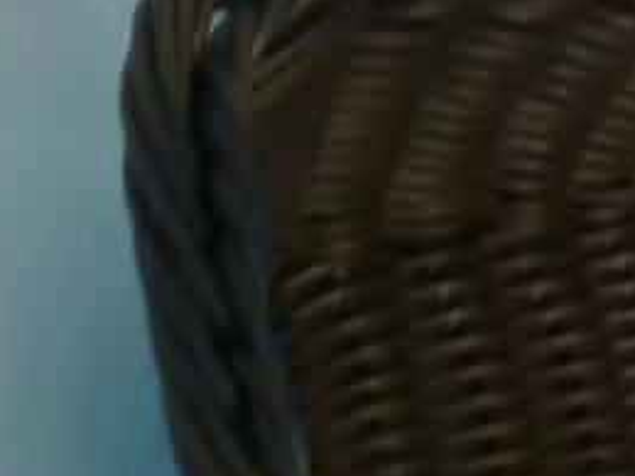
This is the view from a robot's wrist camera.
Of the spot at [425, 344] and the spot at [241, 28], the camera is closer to the spot at [241, 28].
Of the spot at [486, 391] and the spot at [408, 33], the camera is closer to the spot at [408, 33].
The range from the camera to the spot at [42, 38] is 30.4 centimetres.
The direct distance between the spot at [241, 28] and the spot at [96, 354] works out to 12.0 centimetres.
